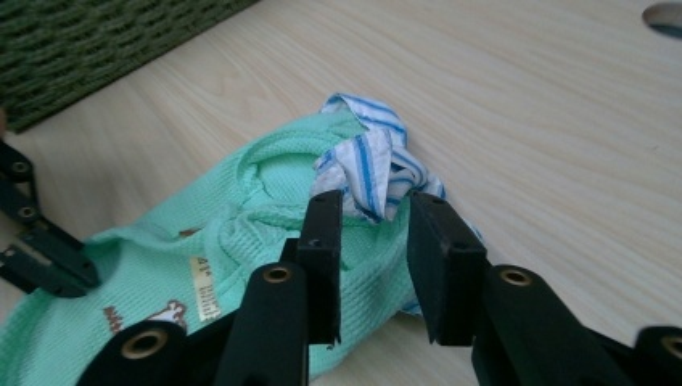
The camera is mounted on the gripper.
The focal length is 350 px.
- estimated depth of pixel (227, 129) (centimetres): 25.0
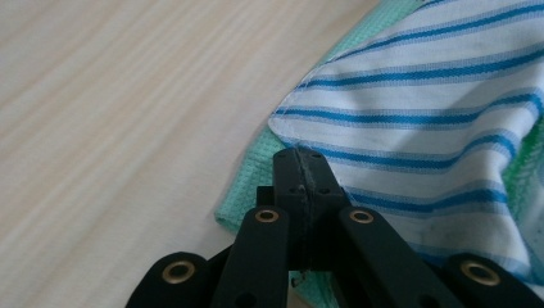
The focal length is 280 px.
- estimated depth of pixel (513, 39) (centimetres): 12.5
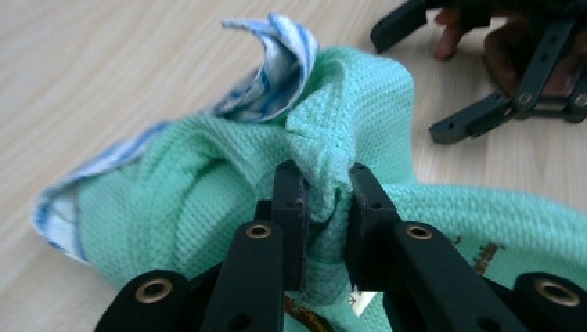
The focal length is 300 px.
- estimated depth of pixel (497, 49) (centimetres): 22.8
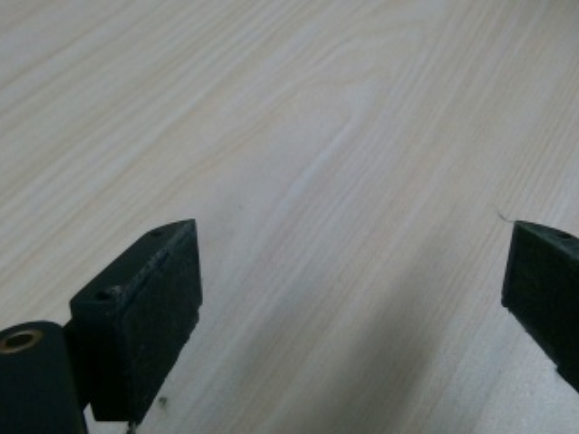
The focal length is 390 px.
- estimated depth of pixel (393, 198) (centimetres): 14.9
